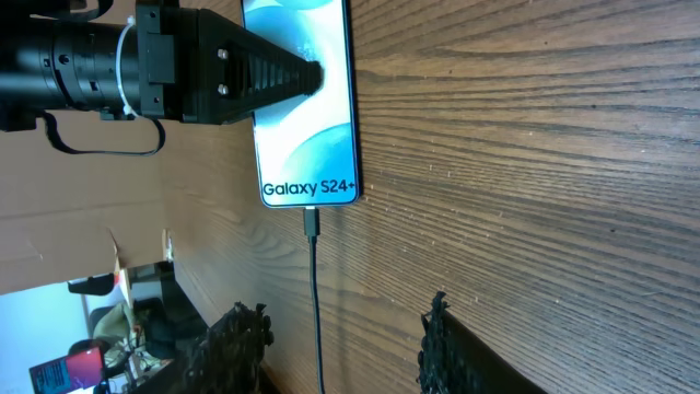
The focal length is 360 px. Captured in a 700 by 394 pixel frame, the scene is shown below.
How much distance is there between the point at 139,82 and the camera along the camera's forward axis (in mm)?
197

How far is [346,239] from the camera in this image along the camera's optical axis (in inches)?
11.00

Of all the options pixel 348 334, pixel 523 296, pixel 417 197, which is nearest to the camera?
pixel 523 296

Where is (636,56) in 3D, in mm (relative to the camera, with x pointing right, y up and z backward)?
(104, 50, -127)

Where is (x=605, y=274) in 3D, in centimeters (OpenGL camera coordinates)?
(10.5, -3.2, -14.4)

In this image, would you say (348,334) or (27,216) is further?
(27,216)

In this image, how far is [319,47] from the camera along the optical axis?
0.803 feet

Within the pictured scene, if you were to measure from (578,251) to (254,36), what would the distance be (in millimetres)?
213

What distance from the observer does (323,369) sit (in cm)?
33.6

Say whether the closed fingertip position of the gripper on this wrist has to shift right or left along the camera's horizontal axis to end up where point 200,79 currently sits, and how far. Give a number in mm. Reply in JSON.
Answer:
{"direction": "left", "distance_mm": 89}

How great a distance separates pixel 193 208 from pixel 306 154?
449mm

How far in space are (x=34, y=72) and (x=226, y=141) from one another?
0.246 m

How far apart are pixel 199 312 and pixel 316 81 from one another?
2.014ft

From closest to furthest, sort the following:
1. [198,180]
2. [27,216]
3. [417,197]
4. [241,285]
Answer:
[417,197]
[241,285]
[198,180]
[27,216]

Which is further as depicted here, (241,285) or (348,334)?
(241,285)

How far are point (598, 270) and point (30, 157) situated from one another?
0.886 meters

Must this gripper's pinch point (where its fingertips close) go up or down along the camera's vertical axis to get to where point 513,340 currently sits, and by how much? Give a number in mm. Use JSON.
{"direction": "down", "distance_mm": 40}

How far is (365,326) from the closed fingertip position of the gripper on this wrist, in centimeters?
19.3

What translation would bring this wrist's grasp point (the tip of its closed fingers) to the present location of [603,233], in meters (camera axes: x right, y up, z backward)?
(0.104, 0.019, -0.048)

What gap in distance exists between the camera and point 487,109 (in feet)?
0.571

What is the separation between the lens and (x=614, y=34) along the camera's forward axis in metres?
0.131

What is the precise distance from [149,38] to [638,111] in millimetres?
231

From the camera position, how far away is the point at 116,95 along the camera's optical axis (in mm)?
220

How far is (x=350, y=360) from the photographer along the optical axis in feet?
0.980

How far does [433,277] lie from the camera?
0.706 ft

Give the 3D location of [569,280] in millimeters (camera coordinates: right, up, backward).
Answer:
(98, -38, -155)

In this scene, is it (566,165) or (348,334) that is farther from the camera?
(348,334)
